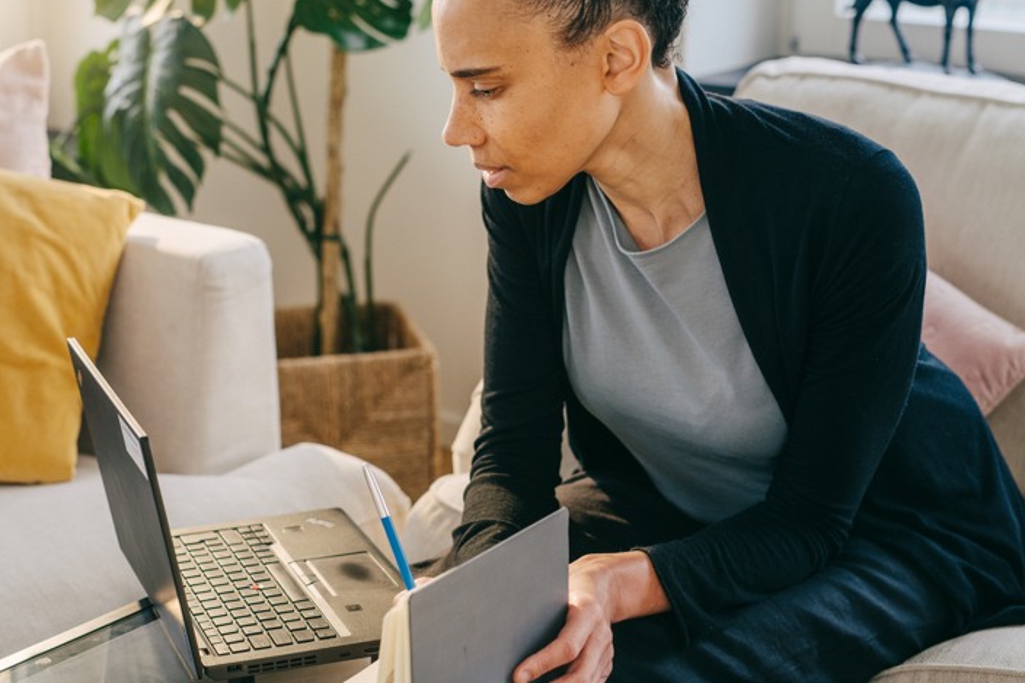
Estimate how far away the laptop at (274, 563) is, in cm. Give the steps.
Edge pixels: (77, 386), (400, 589)
Physical span: about 30.7 cm
Span in the image = sqrt((400 - 77)^2 + (589 - 386)^2) = 381 px
Focal length: about 1510 px
Distance from the camera = focal length * physical span / span in the image = 1510 * 30.7 / 381 = 121.7 cm
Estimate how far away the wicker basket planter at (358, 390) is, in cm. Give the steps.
Edge pixels: (400, 307), (401, 489)
Physical span: about 29.0 cm
Span in the image = sqrt((401 - 400)^2 + (489 - 307)^2) = 182 px
Distance from the camera = focal length * physical span / span in the image = 1510 * 29.0 / 182 = 240.6 cm
